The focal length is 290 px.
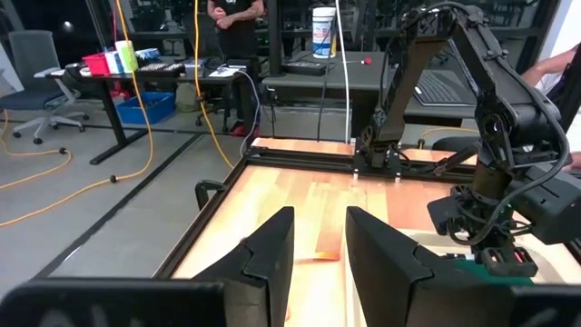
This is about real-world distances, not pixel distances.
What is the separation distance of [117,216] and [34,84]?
2.317 meters

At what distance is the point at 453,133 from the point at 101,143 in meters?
3.280

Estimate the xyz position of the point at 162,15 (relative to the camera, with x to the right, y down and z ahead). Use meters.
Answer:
(-1.576, -1.819, 3.521)

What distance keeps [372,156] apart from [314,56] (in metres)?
0.770

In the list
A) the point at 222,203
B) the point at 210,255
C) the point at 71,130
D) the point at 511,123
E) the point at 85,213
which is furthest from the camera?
the point at 71,130

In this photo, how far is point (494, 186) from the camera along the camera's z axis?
0.389 meters

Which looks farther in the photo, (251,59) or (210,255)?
(251,59)

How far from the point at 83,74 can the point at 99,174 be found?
0.851 m

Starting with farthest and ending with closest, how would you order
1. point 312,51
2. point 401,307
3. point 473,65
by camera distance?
1. point 312,51
2. point 473,65
3. point 401,307

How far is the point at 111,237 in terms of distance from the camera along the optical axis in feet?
6.143

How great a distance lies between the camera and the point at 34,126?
10.764 ft

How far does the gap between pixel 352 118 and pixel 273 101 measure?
0.331 m

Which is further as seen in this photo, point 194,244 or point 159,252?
point 159,252

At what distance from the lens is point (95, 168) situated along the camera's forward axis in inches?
103.88

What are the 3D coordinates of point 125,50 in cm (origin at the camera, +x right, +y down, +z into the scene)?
(-123.5, -85.5, 214.5)

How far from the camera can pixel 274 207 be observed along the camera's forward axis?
695 mm

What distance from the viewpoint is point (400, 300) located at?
0.069 meters

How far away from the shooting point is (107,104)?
108.01 inches

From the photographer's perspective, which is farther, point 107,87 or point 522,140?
point 107,87

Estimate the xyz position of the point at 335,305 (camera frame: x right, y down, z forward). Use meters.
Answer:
(0.068, 0.224, 0.472)

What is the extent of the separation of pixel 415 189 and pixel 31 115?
4.695 m

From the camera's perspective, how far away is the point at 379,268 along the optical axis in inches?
3.21

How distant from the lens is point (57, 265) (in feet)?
5.507
